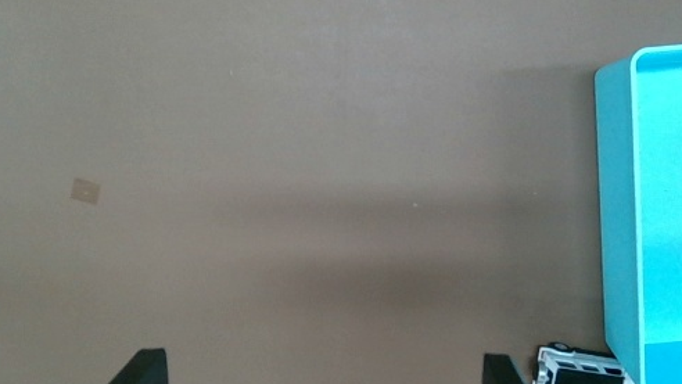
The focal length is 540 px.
The bin at (617, 254) would end up on which side, right or left, if the picture were turned through 360°?
Answer:
right
After spinning the image half a turn, is the bin at (617, 254) on the right-hand side?
Answer:
no
